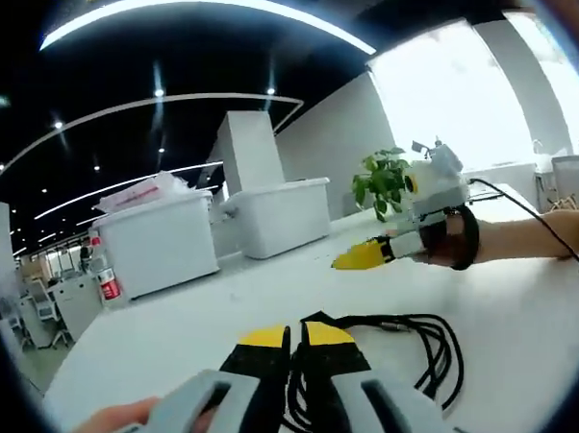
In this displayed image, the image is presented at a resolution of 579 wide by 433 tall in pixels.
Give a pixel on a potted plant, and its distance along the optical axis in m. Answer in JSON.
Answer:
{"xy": [381, 181], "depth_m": 0.771}

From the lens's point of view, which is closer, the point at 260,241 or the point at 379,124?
the point at 260,241

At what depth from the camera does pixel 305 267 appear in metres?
0.50

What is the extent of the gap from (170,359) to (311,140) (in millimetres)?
3761

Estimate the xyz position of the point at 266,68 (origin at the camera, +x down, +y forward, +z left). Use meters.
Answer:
(-2.006, 2.211, 0.325)

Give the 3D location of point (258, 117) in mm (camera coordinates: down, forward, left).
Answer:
(-1598, 2988, 512)

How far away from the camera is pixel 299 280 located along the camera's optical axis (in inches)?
16.14

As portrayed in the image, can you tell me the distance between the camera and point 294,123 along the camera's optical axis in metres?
3.84

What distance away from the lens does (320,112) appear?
10.435ft

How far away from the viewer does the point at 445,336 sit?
127 millimetres

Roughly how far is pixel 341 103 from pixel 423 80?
4.611 ft

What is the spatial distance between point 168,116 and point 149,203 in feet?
10.01

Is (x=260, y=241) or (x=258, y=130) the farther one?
(x=258, y=130)

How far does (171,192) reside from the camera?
550 millimetres

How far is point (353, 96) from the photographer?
254.2 cm

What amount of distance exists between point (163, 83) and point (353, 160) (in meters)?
2.91

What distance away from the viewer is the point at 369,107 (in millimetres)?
2364

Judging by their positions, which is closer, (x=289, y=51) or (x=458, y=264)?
(x=458, y=264)
